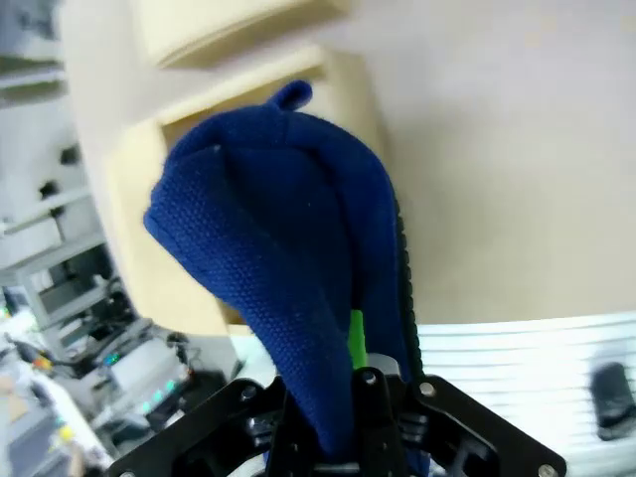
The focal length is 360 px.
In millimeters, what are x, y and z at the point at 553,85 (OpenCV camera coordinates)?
(197, -134, 238)

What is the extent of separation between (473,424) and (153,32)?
14.06 inches

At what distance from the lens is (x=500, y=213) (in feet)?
0.98

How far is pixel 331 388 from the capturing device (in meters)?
0.09

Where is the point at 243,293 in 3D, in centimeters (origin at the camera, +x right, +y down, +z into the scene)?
(-1.7, 1.1, 8.4)

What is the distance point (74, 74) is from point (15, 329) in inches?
69.40

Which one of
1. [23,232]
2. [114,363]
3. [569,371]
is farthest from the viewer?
[23,232]

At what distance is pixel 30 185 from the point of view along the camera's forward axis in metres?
2.32

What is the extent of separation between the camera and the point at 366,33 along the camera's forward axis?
285 millimetres

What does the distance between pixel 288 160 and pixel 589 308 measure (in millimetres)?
346

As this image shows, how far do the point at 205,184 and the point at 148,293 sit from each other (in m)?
0.42

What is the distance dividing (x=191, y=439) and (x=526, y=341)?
527 mm

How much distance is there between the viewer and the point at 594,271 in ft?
0.90

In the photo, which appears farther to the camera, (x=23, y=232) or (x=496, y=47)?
(x=23, y=232)

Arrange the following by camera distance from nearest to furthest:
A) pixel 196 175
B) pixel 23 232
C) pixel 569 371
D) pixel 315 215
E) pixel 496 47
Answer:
1. pixel 196 175
2. pixel 315 215
3. pixel 496 47
4. pixel 569 371
5. pixel 23 232

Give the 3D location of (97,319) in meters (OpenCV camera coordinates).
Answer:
(-1.514, 0.506, 2.139)

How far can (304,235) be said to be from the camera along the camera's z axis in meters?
0.11

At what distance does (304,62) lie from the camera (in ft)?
0.77

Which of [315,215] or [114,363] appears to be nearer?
[315,215]

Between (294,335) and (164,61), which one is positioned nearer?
(294,335)

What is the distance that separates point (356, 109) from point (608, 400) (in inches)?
21.08

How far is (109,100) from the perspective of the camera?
1.441ft

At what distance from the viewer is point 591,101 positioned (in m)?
0.23
